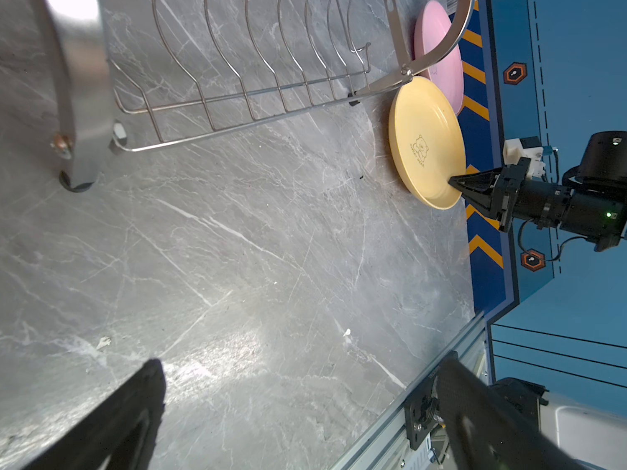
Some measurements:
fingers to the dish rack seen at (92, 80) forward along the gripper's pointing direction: 2.0 centimetres
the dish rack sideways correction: 5.4 centimetres to the left
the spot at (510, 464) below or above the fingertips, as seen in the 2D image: below
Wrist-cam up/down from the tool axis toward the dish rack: up
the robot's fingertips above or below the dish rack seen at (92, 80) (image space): below
